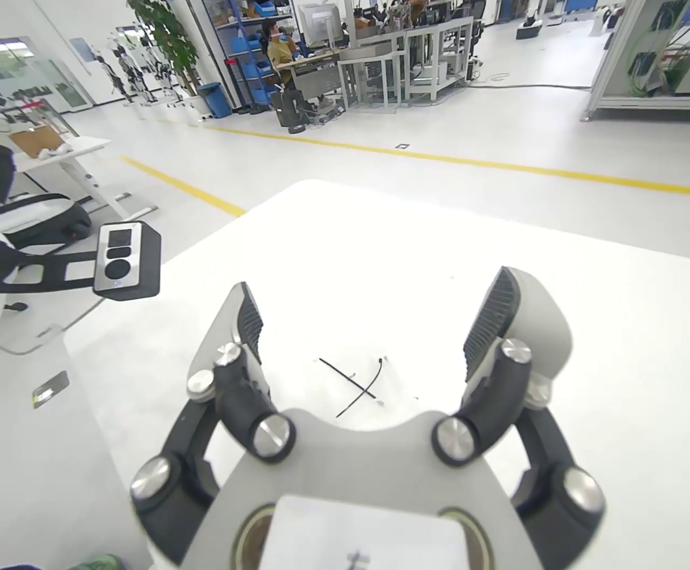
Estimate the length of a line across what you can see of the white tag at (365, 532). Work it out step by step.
True span ≈ 3.4 cm
Edges: (269, 532), (463, 532)
Span in the image = 463 - 269 = 194 px
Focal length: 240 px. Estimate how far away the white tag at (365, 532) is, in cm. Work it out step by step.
Depth = focal length * true span / span in the image = 240 * 3.4 / 194 = 4.2 cm
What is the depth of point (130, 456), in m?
0.26
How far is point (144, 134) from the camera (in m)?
4.34
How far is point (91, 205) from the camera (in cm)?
243.9
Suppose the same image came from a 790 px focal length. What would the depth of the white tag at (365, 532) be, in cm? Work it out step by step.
Depth = focal length * true span / span in the image = 790 * 3.4 / 194 = 13.8 cm
